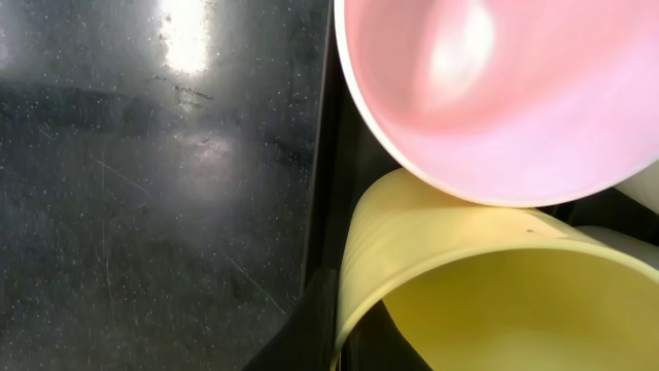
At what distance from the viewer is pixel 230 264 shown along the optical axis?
0.178 meters

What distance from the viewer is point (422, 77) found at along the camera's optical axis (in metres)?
0.136

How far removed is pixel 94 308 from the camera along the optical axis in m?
0.187

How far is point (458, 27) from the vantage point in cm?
13.0

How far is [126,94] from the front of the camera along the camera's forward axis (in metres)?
0.151

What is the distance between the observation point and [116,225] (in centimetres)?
17.1

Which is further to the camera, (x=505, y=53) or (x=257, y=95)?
(x=257, y=95)

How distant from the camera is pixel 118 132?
156mm

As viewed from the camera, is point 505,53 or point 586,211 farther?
point 586,211

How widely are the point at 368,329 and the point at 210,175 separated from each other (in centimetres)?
11.7

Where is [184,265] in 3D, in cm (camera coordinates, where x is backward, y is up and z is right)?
(-17.8, -4.2, -7.5)

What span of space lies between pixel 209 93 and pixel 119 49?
4.2 centimetres

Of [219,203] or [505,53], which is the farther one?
[219,203]

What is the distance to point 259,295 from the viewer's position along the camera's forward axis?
0.606 feet

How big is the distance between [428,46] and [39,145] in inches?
7.22

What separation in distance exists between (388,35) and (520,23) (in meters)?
0.048

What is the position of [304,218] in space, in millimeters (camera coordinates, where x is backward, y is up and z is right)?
(-170, -17, -10)
